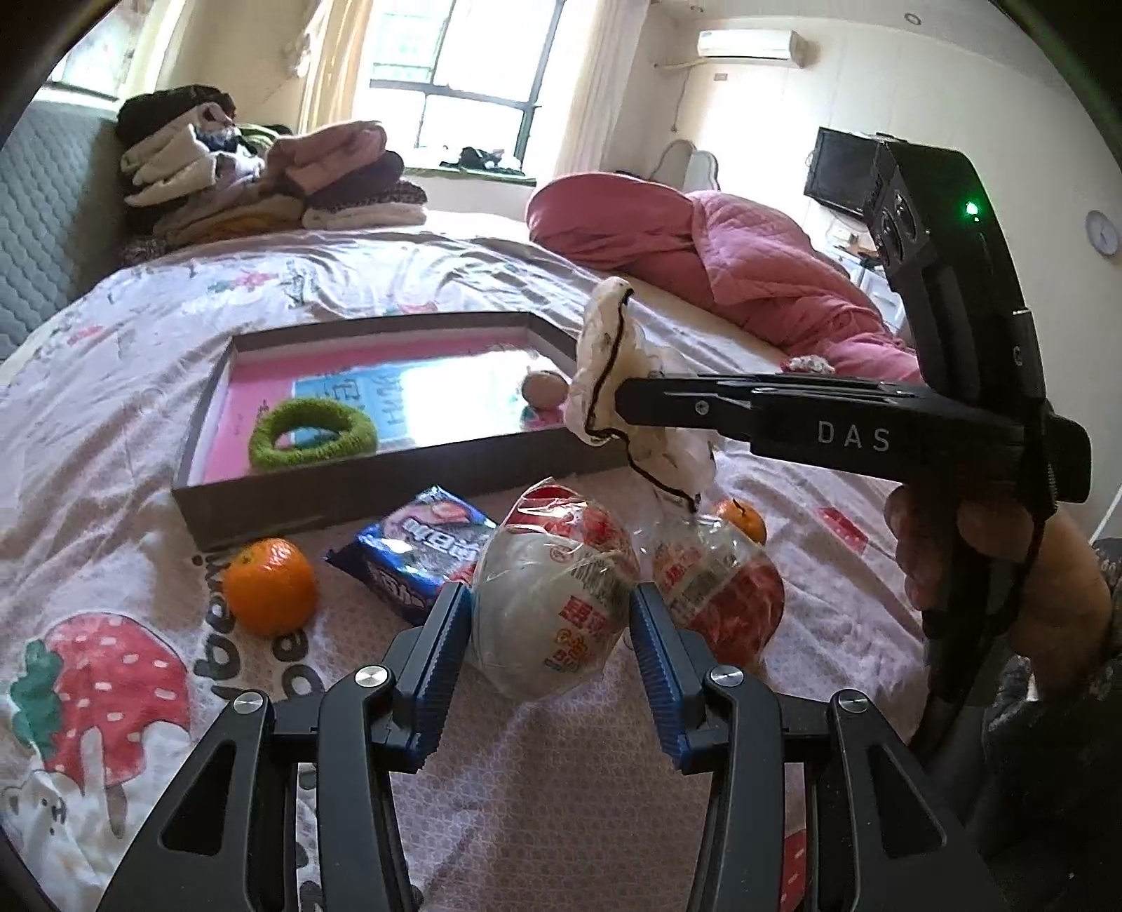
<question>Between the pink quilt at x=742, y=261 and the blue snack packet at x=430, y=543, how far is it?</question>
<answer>79 cm</answer>
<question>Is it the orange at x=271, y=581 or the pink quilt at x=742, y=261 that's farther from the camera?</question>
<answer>the pink quilt</answer>
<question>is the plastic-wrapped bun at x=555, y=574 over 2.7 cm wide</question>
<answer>yes</answer>
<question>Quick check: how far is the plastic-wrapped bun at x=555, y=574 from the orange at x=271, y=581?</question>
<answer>11 cm</answer>
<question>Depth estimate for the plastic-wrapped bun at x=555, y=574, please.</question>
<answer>11 cm</answer>
